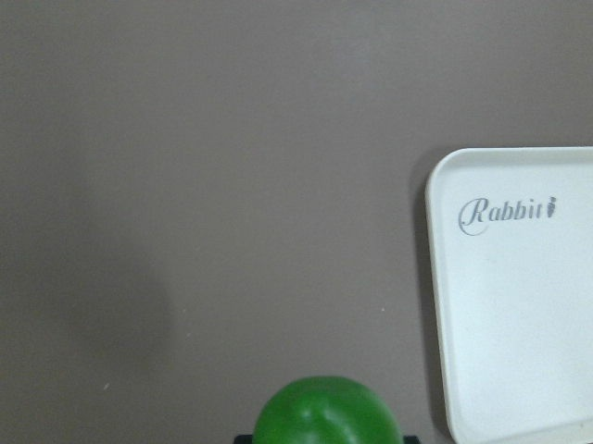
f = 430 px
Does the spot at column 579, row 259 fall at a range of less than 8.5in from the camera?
no
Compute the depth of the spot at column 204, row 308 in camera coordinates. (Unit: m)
0.274
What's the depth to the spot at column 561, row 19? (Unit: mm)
360
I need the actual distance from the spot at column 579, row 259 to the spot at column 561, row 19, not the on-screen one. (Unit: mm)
201
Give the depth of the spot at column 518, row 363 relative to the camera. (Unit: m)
0.318
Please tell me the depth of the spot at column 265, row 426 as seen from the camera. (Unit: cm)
14.6
